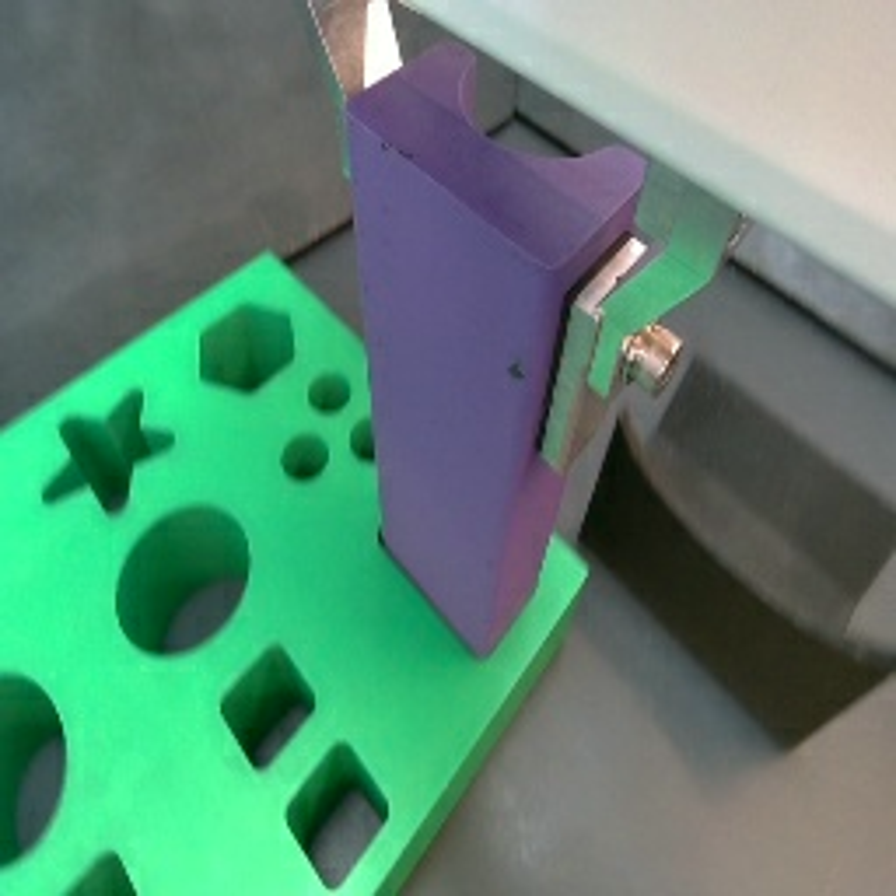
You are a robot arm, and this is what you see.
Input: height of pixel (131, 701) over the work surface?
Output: 5.0 cm
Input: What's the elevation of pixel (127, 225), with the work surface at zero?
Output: 5.0 cm
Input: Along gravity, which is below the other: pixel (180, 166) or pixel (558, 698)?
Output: pixel (558, 698)
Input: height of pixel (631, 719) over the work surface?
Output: 0.0 cm
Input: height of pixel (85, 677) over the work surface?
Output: 5.0 cm
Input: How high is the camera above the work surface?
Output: 25.1 cm
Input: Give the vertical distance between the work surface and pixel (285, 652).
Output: 4.8 cm
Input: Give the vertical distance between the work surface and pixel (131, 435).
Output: 3.3 cm
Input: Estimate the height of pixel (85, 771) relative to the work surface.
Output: 5.1 cm
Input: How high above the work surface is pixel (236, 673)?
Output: 5.0 cm
